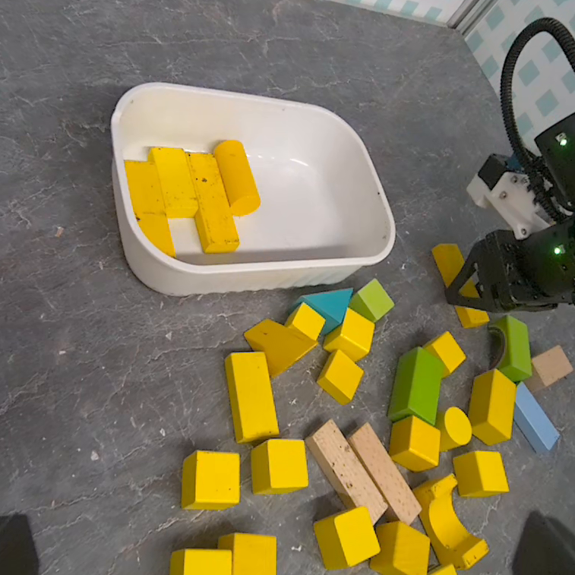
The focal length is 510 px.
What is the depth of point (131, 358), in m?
0.37
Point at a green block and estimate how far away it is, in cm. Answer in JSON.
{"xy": [418, 372], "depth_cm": 44.5}
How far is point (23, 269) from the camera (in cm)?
36.2
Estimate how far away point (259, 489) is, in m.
0.35
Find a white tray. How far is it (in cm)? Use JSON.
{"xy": [321, 226], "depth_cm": 51.2}
